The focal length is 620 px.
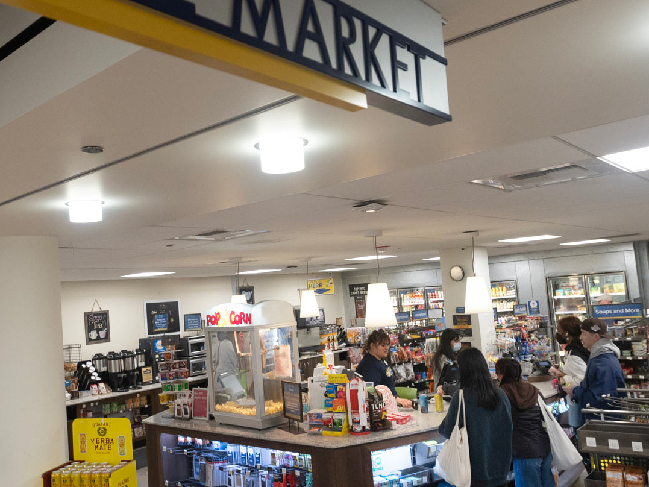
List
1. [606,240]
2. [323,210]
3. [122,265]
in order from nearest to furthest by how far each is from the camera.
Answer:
[323,210]
[122,265]
[606,240]

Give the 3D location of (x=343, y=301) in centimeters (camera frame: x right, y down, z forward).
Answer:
(48, 161, 1730)

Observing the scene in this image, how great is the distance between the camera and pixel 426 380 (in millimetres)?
9375

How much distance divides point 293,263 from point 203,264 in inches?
87.8

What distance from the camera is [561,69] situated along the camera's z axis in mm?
1791

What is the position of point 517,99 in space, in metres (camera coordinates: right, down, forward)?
(0.61, -0.46, 2.04)

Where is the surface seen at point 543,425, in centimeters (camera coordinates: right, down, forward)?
(169, 142, 498)

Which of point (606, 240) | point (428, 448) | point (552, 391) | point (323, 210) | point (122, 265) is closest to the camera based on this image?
point (323, 210)

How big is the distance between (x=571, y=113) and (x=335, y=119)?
0.87 metres

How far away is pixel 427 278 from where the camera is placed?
1583 cm

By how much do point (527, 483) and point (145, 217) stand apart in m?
3.52

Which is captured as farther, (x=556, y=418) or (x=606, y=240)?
(x=606, y=240)

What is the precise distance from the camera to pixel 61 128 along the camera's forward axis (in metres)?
1.77

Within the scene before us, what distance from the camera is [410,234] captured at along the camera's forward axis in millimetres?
7016

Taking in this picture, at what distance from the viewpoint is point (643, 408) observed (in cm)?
442

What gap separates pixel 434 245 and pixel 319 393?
4.01m

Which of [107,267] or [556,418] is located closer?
[556,418]

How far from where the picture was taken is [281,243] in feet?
23.1

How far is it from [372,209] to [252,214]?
905 millimetres

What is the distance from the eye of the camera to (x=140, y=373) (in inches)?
411

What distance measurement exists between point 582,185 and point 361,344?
7.10 meters

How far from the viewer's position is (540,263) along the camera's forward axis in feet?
43.0

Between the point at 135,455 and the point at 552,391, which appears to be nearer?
the point at 552,391
